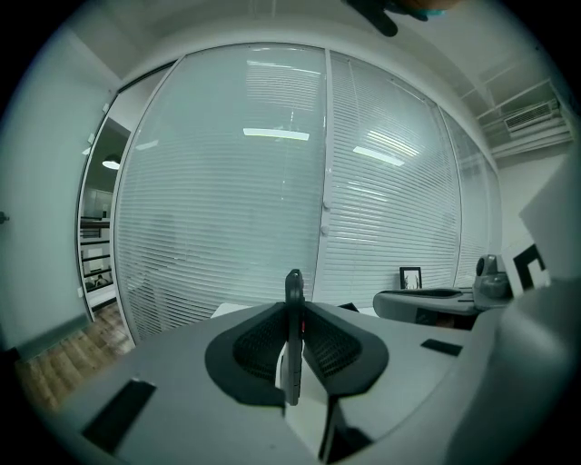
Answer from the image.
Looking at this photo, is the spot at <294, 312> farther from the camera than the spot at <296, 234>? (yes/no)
no
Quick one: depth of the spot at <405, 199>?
about 22.2 in
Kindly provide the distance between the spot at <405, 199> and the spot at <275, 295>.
about 30.0 in
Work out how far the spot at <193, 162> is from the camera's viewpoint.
about 18.7 in
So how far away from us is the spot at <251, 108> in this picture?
about 19.1 in
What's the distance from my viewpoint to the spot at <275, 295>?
about 20.5 in
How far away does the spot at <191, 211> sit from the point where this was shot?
about 18.9 in
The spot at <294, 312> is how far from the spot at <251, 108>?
about 30.3 in
